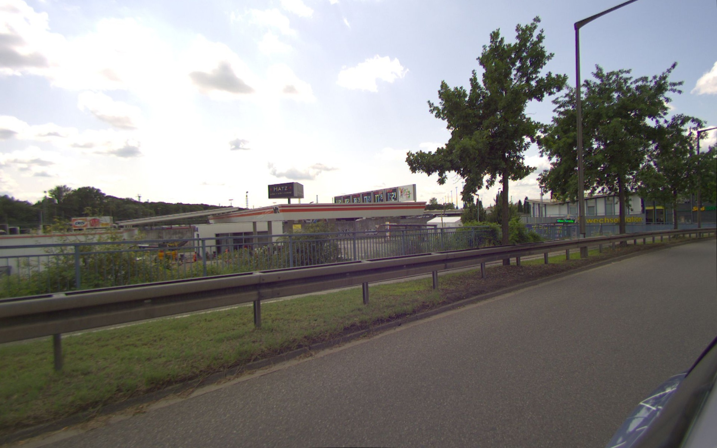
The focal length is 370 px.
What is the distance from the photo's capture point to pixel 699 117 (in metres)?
16.6

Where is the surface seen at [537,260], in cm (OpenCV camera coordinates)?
(611, 130, 1231)

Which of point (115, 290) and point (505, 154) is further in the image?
point (505, 154)

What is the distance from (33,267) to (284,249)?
18.4 ft

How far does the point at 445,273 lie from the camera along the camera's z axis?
31.6 ft

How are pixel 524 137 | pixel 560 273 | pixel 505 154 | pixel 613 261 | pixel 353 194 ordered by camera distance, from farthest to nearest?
pixel 353 194 → pixel 613 261 → pixel 524 137 → pixel 505 154 → pixel 560 273

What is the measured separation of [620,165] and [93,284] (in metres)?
20.4

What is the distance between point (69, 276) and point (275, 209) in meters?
13.7

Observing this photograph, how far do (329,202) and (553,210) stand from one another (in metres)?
48.2

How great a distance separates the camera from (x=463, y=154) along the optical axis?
28.2ft

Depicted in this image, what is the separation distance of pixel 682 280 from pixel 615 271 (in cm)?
153

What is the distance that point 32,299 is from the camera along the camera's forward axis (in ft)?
20.0

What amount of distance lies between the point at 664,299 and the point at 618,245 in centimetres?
1343

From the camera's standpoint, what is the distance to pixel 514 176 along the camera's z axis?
1218 cm

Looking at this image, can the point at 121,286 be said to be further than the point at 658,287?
No

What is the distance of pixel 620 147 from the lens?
17.2 metres

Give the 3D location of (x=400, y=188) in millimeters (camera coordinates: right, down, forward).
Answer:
(3089, -2021, 24734)

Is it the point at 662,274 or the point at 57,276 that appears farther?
the point at 662,274

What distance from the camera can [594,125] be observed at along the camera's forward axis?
19.2 meters

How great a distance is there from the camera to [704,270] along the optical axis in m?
11.1

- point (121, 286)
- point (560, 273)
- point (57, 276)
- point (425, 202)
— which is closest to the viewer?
point (57, 276)

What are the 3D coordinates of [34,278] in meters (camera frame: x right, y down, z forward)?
(-5.59, 0.99, 6.49)

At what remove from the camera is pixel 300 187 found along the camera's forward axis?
32570 millimetres
